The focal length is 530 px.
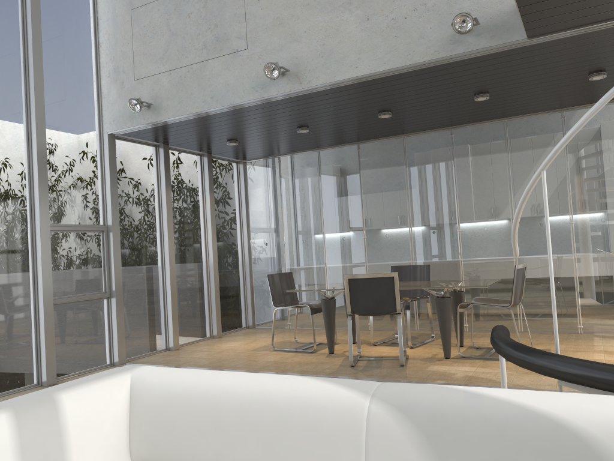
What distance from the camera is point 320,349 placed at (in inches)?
251

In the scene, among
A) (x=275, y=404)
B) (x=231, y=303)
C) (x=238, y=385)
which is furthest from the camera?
(x=231, y=303)

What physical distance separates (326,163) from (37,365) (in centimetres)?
462

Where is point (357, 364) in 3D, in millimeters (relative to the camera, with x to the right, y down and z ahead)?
(517, 1362, 5429)

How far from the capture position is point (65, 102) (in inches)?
230

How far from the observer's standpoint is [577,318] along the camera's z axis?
6.33 m

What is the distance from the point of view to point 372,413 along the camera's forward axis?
170cm

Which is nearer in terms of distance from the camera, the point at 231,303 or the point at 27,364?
the point at 27,364

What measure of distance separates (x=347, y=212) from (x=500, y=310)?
2.47 metres

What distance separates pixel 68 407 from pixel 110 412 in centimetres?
18

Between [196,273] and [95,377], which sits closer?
[95,377]

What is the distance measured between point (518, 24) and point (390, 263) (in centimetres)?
396

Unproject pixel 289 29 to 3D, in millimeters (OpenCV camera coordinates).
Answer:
(-168, -1906, 5052)

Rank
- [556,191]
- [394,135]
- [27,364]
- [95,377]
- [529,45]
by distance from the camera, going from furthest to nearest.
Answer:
[394,135] → [556,191] → [27,364] → [529,45] → [95,377]

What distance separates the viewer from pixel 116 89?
20.1ft

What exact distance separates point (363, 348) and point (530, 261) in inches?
93.6

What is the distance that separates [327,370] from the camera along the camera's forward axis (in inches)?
206

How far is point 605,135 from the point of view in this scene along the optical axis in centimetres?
623

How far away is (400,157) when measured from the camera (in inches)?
292

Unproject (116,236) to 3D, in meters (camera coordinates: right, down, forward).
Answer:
(-2.22, 0.07, 6.19)

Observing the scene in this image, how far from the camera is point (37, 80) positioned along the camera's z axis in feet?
17.8

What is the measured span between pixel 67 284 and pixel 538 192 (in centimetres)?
559
